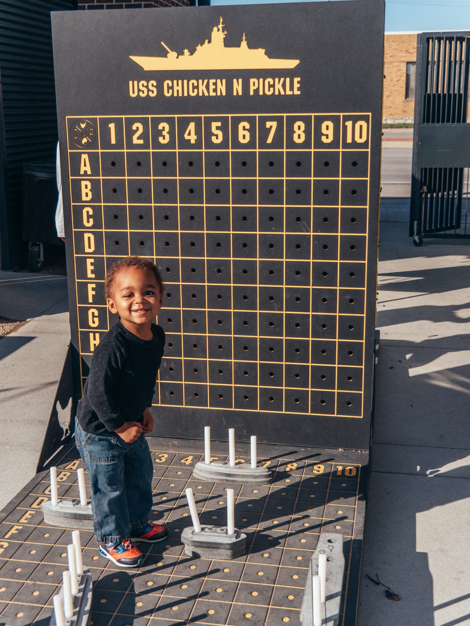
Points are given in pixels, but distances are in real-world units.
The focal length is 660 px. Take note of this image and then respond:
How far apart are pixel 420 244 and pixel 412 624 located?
367 inches

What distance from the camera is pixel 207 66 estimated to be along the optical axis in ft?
12.8

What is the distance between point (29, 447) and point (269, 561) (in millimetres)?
2145

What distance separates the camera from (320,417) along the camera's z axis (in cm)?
423

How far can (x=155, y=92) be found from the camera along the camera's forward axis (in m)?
3.97

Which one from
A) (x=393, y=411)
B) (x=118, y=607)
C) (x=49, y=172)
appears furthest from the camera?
(x=49, y=172)

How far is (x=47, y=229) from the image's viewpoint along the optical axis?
9.37 metres

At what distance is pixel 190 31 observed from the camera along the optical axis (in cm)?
385

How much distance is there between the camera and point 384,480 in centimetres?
420

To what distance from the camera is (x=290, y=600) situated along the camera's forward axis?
9.66 feet

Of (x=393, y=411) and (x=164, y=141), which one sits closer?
(x=164, y=141)

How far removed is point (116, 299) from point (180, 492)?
1.34 metres

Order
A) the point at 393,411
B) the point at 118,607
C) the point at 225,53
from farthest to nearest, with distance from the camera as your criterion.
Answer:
1. the point at 393,411
2. the point at 225,53
3. the point at 118,607

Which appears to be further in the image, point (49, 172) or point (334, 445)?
point (49, 172)

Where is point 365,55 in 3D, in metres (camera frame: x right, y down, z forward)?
(0.72, -1.43, 3.69)

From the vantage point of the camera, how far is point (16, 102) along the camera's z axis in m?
9.59

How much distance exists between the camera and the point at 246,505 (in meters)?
3.71

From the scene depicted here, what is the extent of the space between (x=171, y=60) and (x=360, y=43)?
43.0 inches

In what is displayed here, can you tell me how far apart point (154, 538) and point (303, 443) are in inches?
50.4

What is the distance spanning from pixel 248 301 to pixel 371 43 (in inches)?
65.1

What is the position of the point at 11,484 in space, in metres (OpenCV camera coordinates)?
(-1.39, 1.07, 4.15)

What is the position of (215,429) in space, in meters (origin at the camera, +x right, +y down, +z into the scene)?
(-0.13, 0.77, 4.38)
